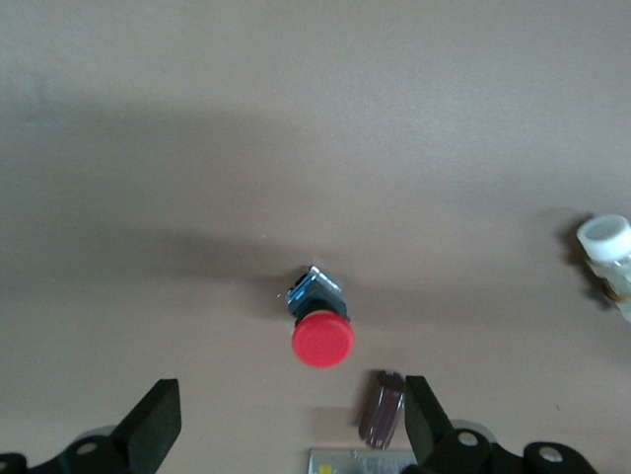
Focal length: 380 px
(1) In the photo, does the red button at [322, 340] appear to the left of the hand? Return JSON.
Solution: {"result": false}
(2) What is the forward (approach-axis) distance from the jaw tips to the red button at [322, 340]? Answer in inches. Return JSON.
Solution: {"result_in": 2.5}
